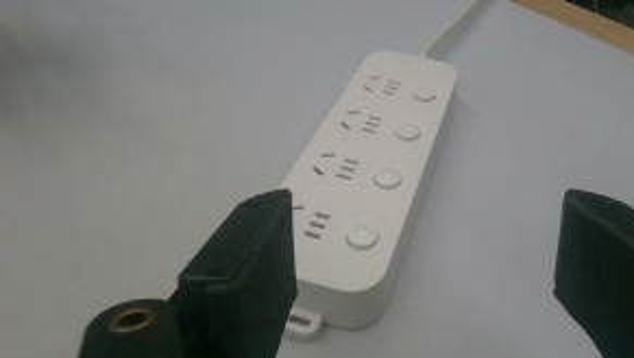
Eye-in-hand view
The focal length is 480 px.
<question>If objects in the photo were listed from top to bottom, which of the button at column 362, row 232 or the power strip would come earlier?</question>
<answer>the power strip</answer>
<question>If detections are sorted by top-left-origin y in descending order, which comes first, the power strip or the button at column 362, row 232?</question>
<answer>the button</answer>
